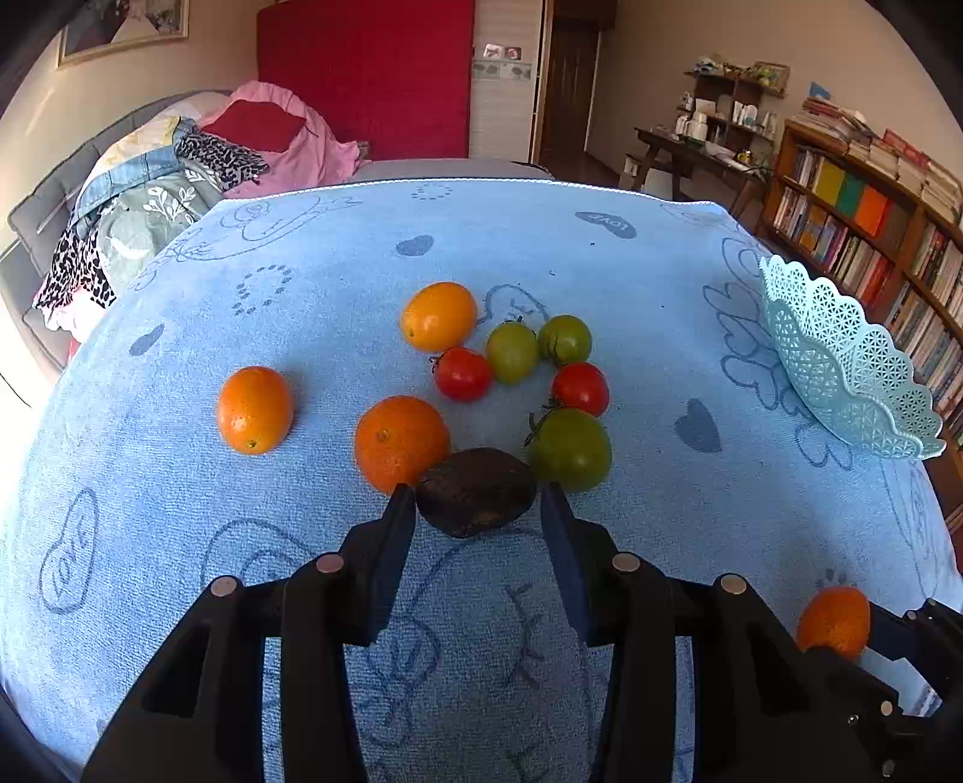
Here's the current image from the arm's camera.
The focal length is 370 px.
Q: teleop here, will the glossy yellow-orange fruit at <439, 319> fit between the pads at 0.7 inches open? True or false?
A: False
Q: From where this photo was taken, how far away is the glossy yellow-orange fruit at <439, 319>?
A: ~7 inches
Q: quick check: the blue towel at <593, 254> or the smooth big green tomato at <570, 450> closer to cam?
A: The smooth big green tomato
